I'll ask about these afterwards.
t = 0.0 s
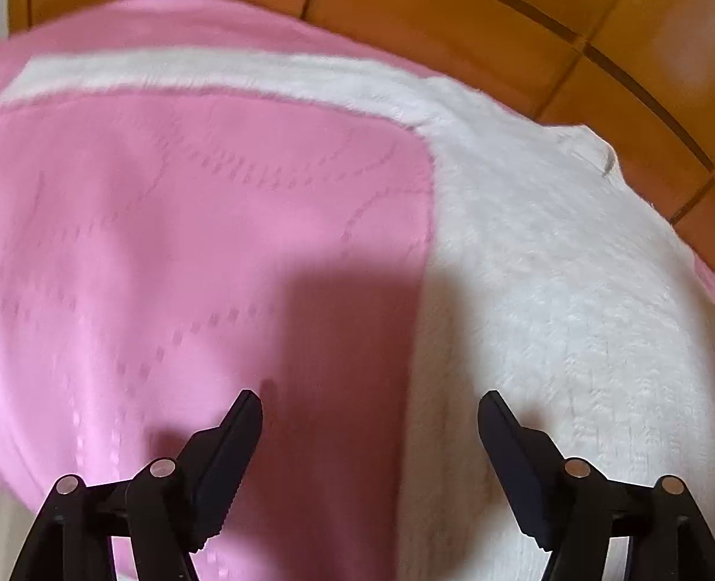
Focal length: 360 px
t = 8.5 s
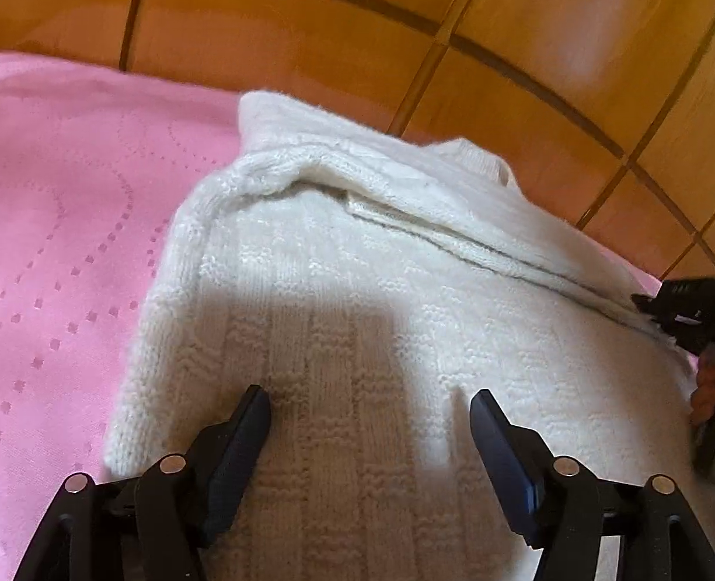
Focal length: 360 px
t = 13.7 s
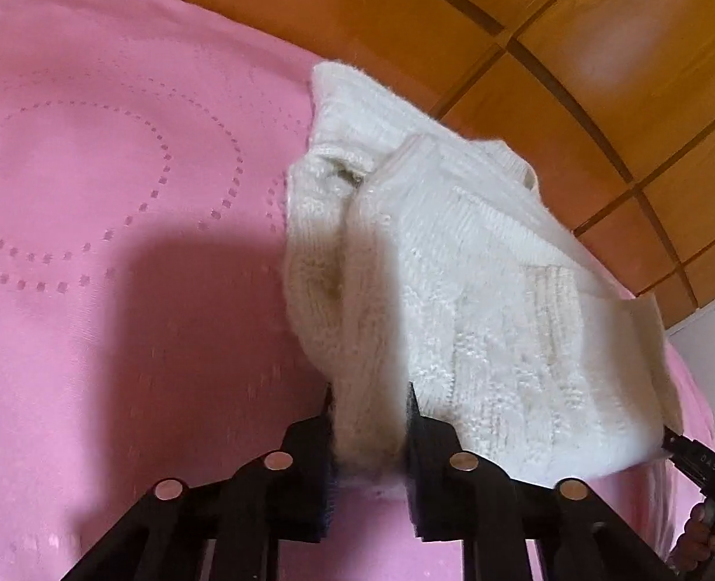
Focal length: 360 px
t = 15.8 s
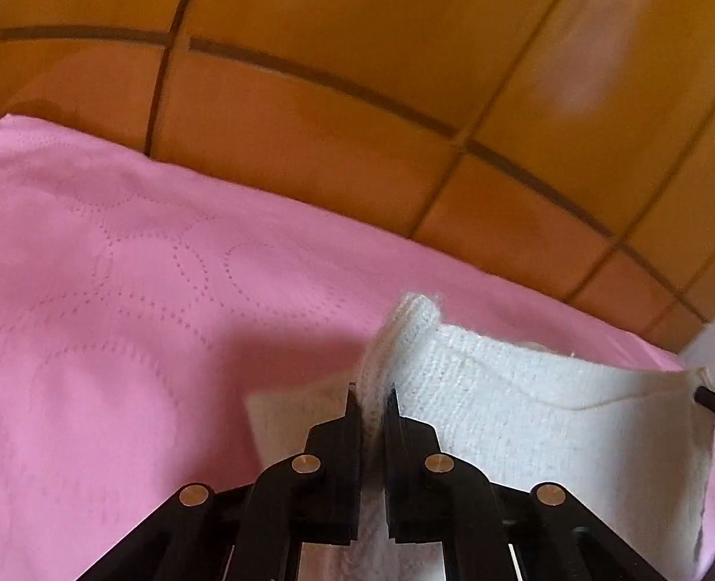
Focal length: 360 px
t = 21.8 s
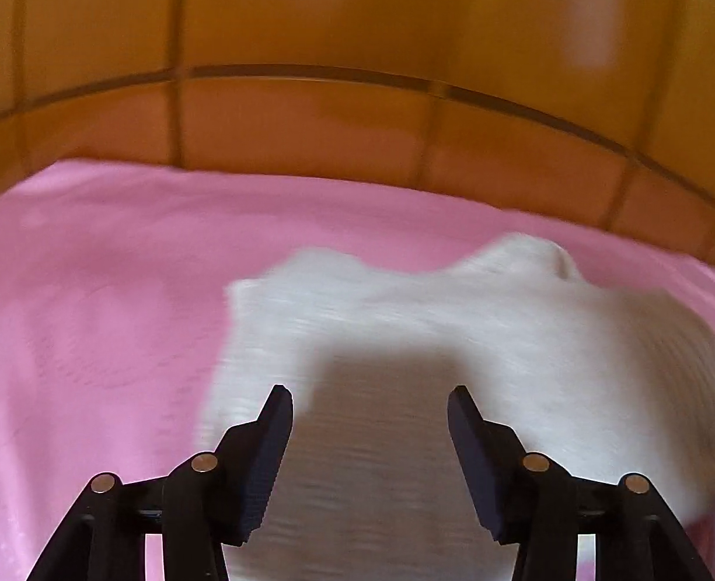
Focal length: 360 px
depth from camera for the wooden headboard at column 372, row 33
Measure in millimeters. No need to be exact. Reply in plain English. The camera depth at the wooden headboard at column 372, row 33 is 365mm.
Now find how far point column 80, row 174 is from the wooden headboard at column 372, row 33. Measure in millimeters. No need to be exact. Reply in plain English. Between the wooden headboard at column 372, row 33 and point column 80, row 174, the distance is 479mm.
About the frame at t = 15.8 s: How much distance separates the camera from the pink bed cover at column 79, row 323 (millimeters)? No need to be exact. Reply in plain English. The z-distance from the camera to the pink bed cover at column 79, row 323 is 181mm.
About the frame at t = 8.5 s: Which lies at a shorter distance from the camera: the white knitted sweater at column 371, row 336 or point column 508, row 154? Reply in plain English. In the depth comparison of the white knitted sweater at column 371, row 336 and point column 508, row 154, the closer one is the white knitted sweater at column 371, row 336.
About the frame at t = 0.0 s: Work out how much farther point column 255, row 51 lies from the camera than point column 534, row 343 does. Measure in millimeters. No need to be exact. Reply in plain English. The front-to-back separation from point column 534, row 343 back to point column 255, row 51 is 95mm.
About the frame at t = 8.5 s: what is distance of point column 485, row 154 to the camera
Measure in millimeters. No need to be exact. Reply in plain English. The camera is separated from point column 485, row 154 by 368mm.
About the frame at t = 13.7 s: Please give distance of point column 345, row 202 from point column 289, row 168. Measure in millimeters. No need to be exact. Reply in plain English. The direct distance between point column 345, row 202 and point column 289, row 168 works out to 33mm.
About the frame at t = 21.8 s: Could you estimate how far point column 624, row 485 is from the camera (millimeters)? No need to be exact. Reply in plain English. From where the picture was taken, point column 624, row 485 is about 60mm away.
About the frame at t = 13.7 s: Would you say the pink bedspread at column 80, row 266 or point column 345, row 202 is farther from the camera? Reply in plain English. In terms of distance to the camera, between the pink bedspread at column 80, row 266 and point column 345, row 202 the larger belongs to point column 345, row 202.
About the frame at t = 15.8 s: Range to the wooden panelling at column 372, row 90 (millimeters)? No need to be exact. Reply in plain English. The distance from the camera to the wooden panelling at column 372, row 90 comes out to 354mm.
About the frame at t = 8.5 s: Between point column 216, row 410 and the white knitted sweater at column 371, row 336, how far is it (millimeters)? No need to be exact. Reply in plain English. The distance separating the white knitted sweater at column 371, row 336 and point column 216, row 410 is roughly 71mm.
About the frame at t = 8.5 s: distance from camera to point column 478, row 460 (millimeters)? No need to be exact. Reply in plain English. The range from the camera to point column 478, row 460 is 124mm.
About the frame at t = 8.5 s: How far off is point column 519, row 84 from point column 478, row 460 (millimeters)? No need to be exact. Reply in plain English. The 3D distance between point column 478, row 460 and point column 519, row 84 comes to 472mm.
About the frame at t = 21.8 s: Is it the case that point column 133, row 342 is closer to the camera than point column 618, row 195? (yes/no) Yes
